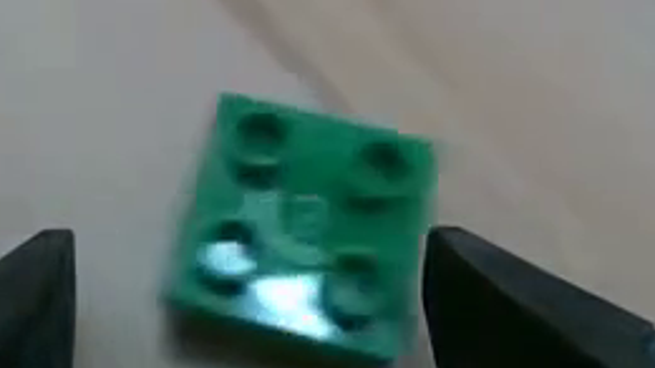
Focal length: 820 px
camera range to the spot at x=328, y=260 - 4.4 in
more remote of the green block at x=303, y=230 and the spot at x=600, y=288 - The spot at x=600, y=288
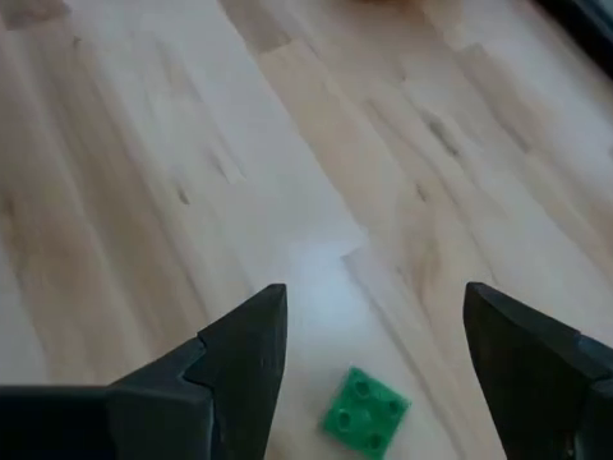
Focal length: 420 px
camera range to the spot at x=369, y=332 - 8.6 in
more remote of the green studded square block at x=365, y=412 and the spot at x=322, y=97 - The spot at x=322, y=97
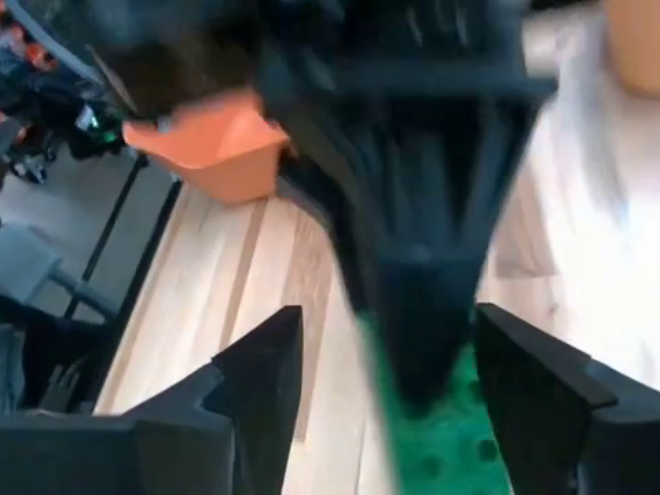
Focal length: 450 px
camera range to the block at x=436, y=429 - 4.4 in
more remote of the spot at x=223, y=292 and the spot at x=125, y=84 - The spot at x=223, y=292
